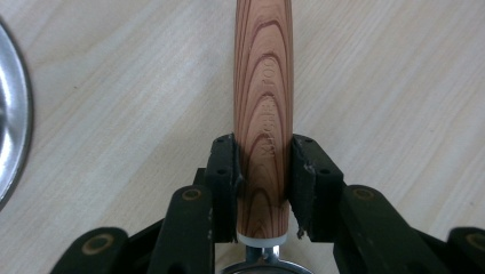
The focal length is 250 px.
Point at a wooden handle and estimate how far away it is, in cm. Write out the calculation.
Location: (263, 109)
Opposite edges: (235, 119), (292, 119)
Size in pixels = 292 - 235 = 57 px
True size ~ 1.9 cm
Depth = focal length * true size / size in pixels = 250 * 1.9 / 57 = 8.3 cm
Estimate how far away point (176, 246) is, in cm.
5.1
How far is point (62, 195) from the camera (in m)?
0.12
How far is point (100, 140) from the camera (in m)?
0.12
